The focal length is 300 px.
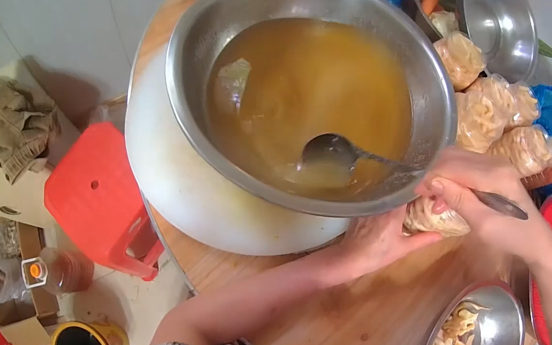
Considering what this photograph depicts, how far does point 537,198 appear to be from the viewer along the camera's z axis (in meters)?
0.521

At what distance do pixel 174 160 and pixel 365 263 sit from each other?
283mm

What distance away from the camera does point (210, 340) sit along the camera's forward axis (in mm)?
305

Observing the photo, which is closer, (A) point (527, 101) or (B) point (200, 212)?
(B) point (200, 212)

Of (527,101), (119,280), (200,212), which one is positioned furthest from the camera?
(119,280)

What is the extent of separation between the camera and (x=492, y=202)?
0.610 feet

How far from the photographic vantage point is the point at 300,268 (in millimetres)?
358

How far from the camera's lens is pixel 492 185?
0.588 feet

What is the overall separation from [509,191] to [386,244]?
191mm

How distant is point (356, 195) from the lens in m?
0.369

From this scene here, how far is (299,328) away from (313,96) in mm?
332

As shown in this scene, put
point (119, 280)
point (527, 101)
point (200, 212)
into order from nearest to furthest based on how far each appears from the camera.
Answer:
point (200, 212) → point (527, 101) → point (119, 280)

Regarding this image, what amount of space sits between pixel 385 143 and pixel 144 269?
2.716 feet

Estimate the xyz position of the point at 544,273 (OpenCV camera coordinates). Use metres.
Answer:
(0.242, 0.083, 0.172)

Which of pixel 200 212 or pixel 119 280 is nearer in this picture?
pixel 200 212

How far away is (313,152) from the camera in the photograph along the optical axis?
36.1 centimetres

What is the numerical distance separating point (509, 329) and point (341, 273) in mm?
395

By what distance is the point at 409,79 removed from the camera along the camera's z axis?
0.432m

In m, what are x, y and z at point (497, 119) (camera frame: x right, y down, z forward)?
(0.349, -0.101, 0.372)

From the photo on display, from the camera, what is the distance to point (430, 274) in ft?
1.407

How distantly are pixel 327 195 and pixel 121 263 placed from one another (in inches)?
23.48

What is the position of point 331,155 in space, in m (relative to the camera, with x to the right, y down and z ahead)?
(0.069, -0.022, 0.364)
